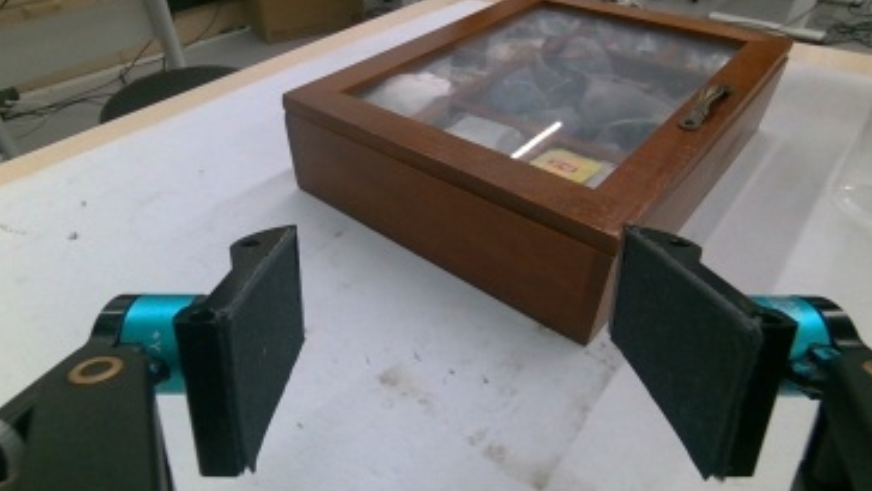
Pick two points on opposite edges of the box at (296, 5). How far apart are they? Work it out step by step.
True size: about 55.5 cm
Endpoints: (247, 5), (362, 5)
Apparent size = 362 - 247 = 115 px
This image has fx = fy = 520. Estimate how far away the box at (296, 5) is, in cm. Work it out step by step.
Depth = focal length * true size / apparent size = 520 * 55.5 / 115 = 251.0 cm
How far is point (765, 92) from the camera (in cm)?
30.5
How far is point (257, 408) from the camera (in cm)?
8.3
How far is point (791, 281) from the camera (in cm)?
24.8
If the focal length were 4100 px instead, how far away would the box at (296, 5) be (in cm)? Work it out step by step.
Depth = focal length * true size / apparent size = 4100 * 55.5 / 115 = 1978.7 cm
